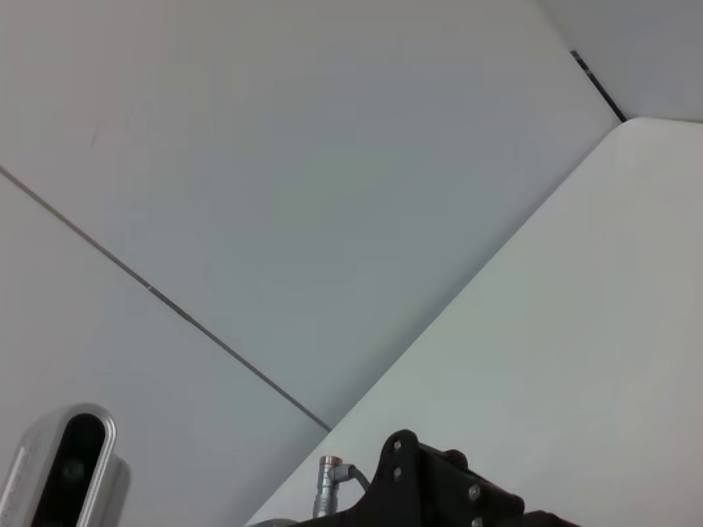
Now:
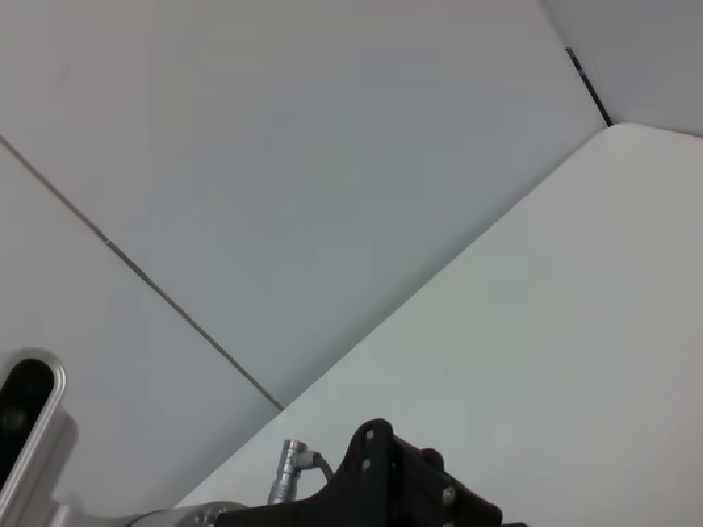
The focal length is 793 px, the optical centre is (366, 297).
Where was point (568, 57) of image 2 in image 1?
[573, 59]
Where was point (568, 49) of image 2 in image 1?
[573, 51]
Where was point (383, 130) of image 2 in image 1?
[399, 152]
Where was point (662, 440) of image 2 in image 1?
[697, 429]
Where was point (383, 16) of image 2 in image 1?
[387, 43]
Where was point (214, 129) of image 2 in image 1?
[238, 170]
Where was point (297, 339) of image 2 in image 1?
[337, 361]
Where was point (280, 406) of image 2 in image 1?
[328, 428]
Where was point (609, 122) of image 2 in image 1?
[622, 119]
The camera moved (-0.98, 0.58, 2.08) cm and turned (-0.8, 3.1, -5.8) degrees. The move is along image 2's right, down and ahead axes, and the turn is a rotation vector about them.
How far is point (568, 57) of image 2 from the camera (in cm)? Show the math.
Same point in image 1: (573, 59)
Lens distortion: small
With the camera's turn undone = (573, 59) rotated by (0.8, -3.1, 5.8) degrees = (552, 70)
Shift in x = 552 - 568 = -16 px
Pixels from centre = 552 - 366 = 186 px
Depth = (focal length * move right - pixels from centre * move ahead) / shift = (793 * (-0.98) - 186 * 2.08) / (-16) = (-777.14 - 386.88) / (-16) = -1164.02 / (-16) = 72.8 cm
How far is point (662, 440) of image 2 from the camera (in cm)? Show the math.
Same point in image 1: (697, 429)
Lens distortion: small
With the camera's turn undone = (697, 429) rotated by (0.8, -3.1, 5.8) degrees = (633, 445)
Shift in x = 633 - 662 = -29 px
Pixels from centre = 633 - 366 = 267 px
Depth = (focal length * move right - pixels from centre * move ahead) / shift = (793 * (-0.98) - 267 * 2.08) / (-29) = (-777.14 - 555.36) / (-29) = -1332.5 / (-29) = 45.9 cm
